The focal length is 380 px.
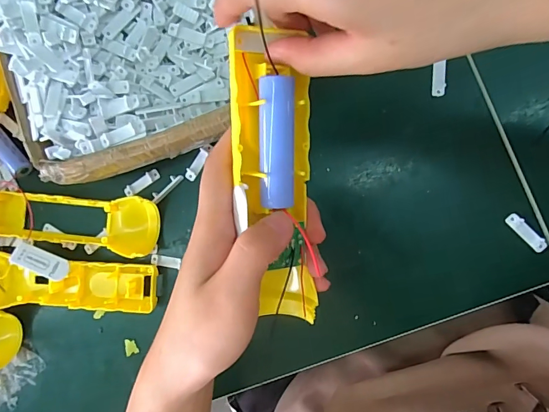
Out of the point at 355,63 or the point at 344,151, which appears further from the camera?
the point at 344,151

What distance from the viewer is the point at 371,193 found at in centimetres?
33.2

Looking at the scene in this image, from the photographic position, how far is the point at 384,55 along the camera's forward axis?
0.517 ft

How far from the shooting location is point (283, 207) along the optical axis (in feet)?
0.66

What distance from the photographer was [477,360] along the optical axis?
313 millimetres

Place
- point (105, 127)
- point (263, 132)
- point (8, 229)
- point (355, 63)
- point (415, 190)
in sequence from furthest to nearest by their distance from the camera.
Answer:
1. point (8, 229)
2. point (415, 190)
3. point (105, 127)
4. point (263, 132)
5. point (355, 63)

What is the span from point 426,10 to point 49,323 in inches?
15.93

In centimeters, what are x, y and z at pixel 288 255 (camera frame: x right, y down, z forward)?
(0.8, 2.7, 21.3)

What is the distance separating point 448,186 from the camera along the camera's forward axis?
1.055 feet

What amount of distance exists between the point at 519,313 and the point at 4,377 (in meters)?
0.51

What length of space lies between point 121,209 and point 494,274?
332 millimetres

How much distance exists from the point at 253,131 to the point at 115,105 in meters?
0.16

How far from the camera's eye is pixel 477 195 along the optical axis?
12.58 inches

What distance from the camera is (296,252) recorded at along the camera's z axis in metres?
0.21

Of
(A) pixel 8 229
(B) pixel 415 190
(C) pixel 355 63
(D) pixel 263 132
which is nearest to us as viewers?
(C) pixel 355 63

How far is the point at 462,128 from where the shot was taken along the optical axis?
321 mm

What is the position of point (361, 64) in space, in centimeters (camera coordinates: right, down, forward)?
(3.8, -6.1, 16.6)

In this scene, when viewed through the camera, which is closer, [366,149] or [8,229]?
[366,149]

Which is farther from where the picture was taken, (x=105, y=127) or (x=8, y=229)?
(x=8, y=229)

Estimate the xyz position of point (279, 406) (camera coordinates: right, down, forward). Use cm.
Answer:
(0.5, 22.3, 42.6)

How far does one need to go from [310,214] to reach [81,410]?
32.0 cm

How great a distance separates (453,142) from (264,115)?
0.668ft

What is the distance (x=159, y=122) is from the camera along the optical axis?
29.4 cm
